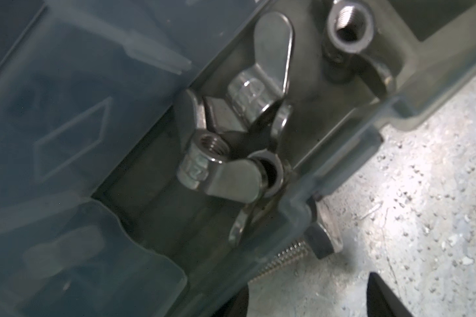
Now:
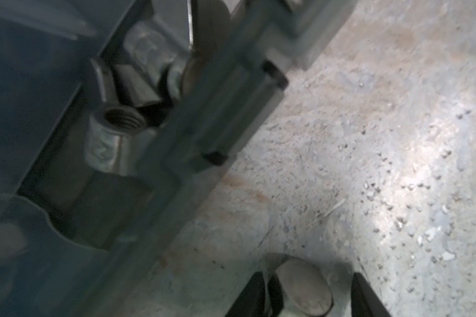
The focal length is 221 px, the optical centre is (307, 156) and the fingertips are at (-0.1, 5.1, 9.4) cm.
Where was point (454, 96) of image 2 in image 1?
out of view
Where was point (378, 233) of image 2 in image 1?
[407, 237]
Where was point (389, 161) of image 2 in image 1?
[420, 173]
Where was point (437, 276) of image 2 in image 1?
[456, 279]
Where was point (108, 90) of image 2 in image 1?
[200, 118]
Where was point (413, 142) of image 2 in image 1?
[442, 157]
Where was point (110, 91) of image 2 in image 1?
[201, 119]
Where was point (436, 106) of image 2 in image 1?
[464, 128]
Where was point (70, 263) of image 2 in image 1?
[131, 264]
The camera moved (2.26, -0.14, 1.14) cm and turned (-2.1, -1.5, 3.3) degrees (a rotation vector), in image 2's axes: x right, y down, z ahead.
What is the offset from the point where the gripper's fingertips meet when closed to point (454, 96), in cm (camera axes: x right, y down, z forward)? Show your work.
Match in image 1: out of view, so can't triangulate
Depth ≈ 8.5 cm
Right of the camera = (x − centre x) × depth / focal length = (454 − 307) × 8.5 / 221 = 5.7 cm
Down from the camera = (y − centre y) × depth / focal length = (96 − 156) × 8.5 / 221 = -2.3 cm
From the fingertips = (right, down, depth) − fingertips = (5.7, -2.3, 8.5) − (-0.1, 5.1, 9.4) = (5.8, -7.4, -0.9) cm
Between the fingers? no
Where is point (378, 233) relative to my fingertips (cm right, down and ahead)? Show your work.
Match in image 1: (407, 237)
Lens distortion: small
Corrected for the turn = (407, 237) rotated by (2.1, 1.5, -3.3) degrees = (417, 223)
Shift in x = 417 − 378 = 39 px
Pixels from centre = 417 − 307 = 110 px
Depth = (focal length × move right − pixels from centre × move ahead) / shift = (221 × 2.26 − 110 × 1.14) / 39 = (499.46 − 125.4) / 39 = 374.06 / 39 = 9.6 cm
Right of the camera = (x − centre x) × depth / focal length = (378 − 307) × 9.6 / 221 = 3.1 cm
Down from the camera = (y − centre y) × depth / focal length = (233 − 156) × 9.6 / 221 = 3.3 cm
From the fingertips = (right, down, depth) − fingertips = (3.1, 3.3, 9.6) − (-0.1, 5.1, 9.4) = (3.2, -1.8, 0.2) cm
Between the fingers? maybe
